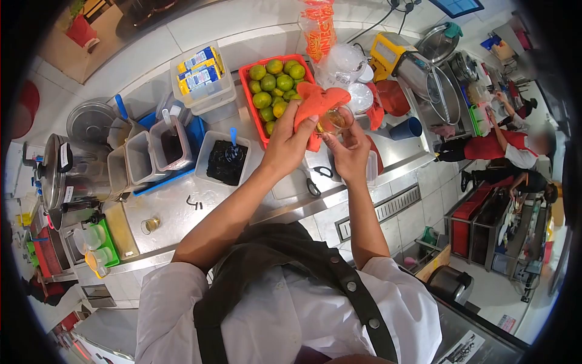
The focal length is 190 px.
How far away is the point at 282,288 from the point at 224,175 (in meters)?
0.430

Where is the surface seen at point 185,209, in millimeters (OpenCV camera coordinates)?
(-384, 93, 589)

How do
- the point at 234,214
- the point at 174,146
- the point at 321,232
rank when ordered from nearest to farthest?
1. the point at 234,214
2. the point at 174,146
3. the point at 321,232

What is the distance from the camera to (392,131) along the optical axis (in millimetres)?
691

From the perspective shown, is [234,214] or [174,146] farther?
[174,146]

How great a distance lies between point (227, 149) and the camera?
1.783ft

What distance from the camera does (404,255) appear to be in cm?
159.4

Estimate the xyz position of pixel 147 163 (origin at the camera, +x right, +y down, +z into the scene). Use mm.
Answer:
(-519, -72, 516)

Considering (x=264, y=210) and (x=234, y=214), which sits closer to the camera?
(x=234, y=214)

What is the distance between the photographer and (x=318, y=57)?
0.501m

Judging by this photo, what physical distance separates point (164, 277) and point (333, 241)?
1.412 meters

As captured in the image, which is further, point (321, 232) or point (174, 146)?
point (321, 232)

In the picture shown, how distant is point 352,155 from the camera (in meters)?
0.326

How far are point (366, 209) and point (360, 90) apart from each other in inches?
15.78

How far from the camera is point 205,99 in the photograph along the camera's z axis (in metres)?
0.406

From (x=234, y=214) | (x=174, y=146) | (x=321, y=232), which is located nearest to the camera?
(x=234, y=214)

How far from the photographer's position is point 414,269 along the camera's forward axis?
1.238m

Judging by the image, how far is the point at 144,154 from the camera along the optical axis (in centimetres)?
51.2

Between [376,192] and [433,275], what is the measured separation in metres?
0.940

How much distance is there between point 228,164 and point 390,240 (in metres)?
1.679

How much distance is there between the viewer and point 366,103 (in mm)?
544

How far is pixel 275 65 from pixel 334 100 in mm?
391

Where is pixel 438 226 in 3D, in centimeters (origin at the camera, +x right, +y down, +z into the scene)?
(172.0, 50.5, 166.9)
